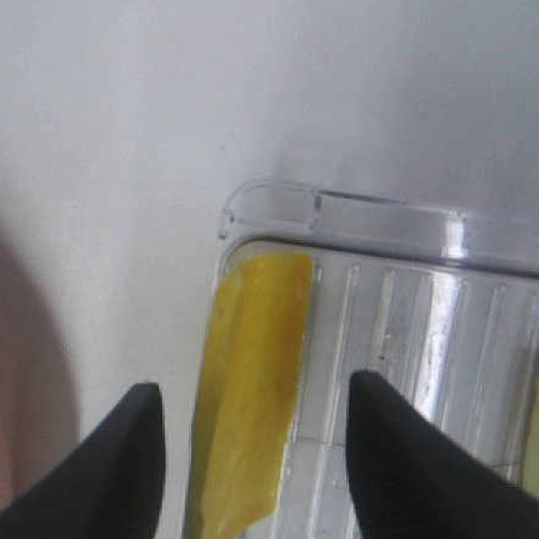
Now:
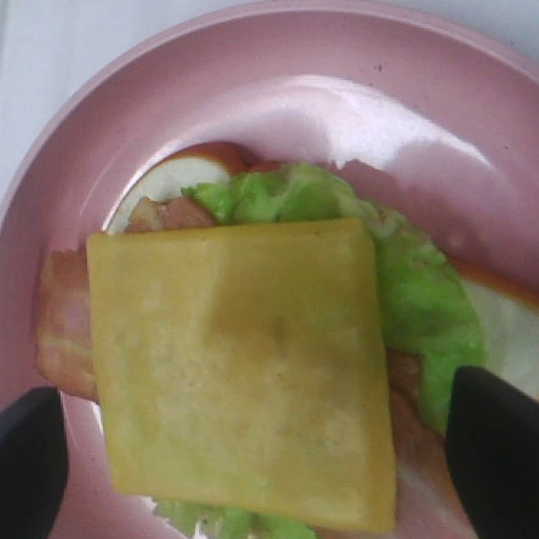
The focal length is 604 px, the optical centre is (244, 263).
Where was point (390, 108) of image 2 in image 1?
out of view
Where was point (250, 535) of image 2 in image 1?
out of view
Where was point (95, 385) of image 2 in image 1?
out of view
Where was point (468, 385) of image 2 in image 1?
on the gripper
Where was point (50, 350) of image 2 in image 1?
out of view
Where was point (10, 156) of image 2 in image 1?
out of view
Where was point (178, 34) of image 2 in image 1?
out of view
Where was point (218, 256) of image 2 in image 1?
out of view
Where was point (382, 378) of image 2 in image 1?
out of view
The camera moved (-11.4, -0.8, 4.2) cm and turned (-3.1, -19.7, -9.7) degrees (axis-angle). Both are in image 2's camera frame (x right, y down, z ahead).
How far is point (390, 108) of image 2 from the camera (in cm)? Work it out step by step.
Match in image 1: out of view, so can't triangulate
Estimated depth ≈ 16.6 cm
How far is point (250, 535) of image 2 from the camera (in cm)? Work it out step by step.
Match in image 1: out of view, so can't triangulate
Estimated depth ≈ 18.0 cm
